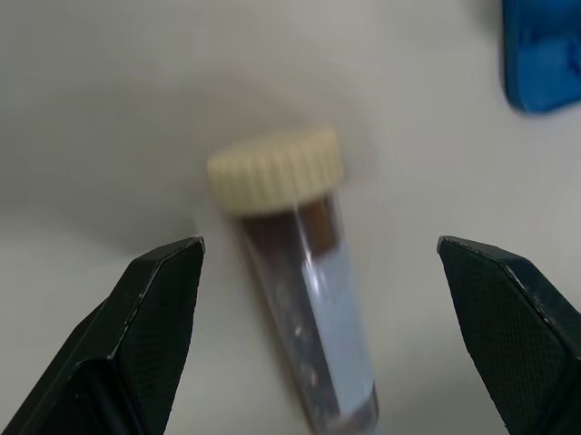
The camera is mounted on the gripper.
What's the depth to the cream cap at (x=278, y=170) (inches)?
Roughly 3.5 in from the viewpoint.
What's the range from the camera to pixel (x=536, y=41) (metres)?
Around 0.129 m.
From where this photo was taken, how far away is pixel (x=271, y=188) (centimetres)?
9.1 cm or so.
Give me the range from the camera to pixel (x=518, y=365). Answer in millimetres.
About 67 mm.
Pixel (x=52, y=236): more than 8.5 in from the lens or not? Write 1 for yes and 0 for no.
0
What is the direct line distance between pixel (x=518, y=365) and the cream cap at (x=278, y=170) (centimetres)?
It's about 6.6 cm.
